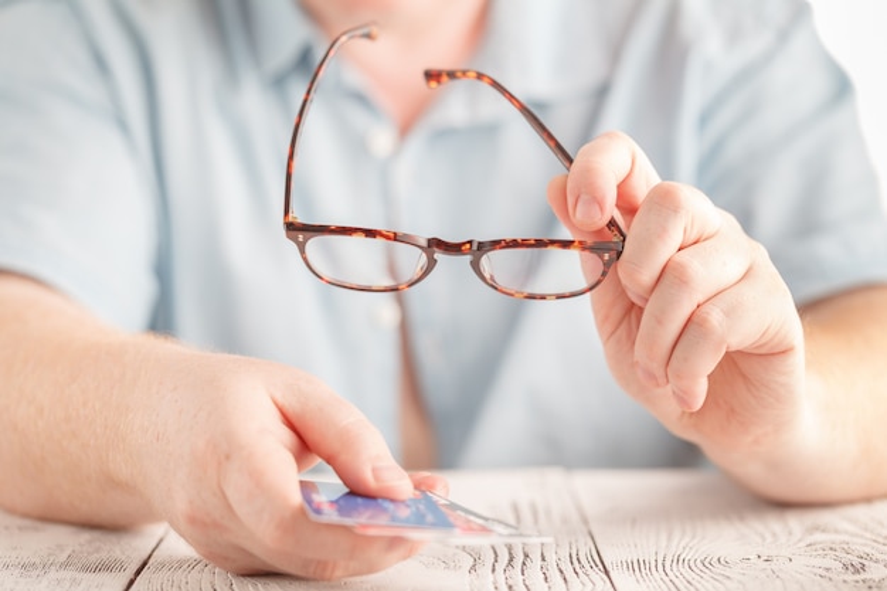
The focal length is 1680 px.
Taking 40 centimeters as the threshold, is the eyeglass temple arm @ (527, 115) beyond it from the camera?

Yes.

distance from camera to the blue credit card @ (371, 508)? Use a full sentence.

The blue credit card @ (371, 508) sits 58.6 centimeters from the camera.

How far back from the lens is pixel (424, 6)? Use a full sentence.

By my estimate, pixel (424, 6) is 96.3 centimeters from the camera.

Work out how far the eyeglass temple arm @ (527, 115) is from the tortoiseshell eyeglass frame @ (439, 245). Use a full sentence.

Between the eyeglass temple arm @ (527, 115) and the tortoiseshell eyeglass frame @ (439, 245), the distance is 7.3 centimeters.

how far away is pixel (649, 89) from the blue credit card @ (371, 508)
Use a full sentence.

From the blue credit card @ (371, 508) to pixel (649, 89) it is 45.3 centimeters.

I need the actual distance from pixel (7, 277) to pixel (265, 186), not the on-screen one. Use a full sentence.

distance from pixel (7, 277) to pixel (265, 186) is roughly 19.5 centimeters

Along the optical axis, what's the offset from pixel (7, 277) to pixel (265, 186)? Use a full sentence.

With pixel (7, 277) set to zero depth, pixel (265, 186) sits at 15.0 centimeters.

